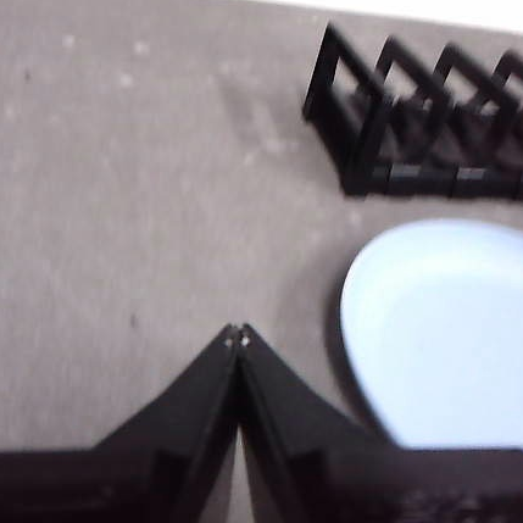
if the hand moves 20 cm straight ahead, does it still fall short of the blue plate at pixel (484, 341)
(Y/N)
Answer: N
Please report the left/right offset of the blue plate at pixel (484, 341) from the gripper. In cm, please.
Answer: right by 13.4 cm
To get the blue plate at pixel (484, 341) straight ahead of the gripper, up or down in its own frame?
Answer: down
